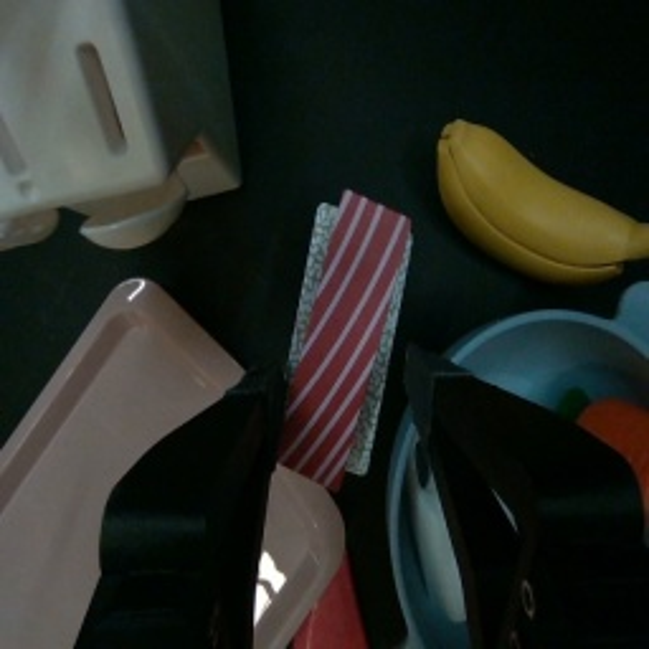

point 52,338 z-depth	0.20 m.
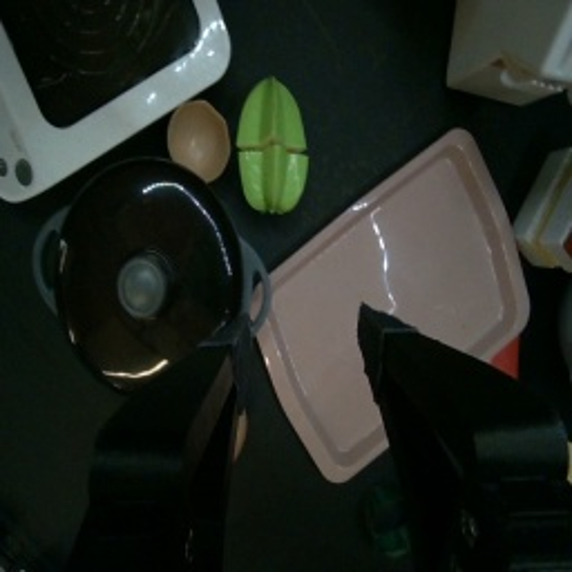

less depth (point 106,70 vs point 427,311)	Point 106,70.
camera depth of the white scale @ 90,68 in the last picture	0.22 m.
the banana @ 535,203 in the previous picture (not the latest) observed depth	0.16 m.
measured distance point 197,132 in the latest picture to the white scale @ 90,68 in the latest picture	0.07 m.
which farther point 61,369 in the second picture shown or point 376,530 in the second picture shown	Point 376,530 in the second picture shown.
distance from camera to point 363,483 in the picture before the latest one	0.19 m.
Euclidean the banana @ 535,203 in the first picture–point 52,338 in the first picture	0.23 m.
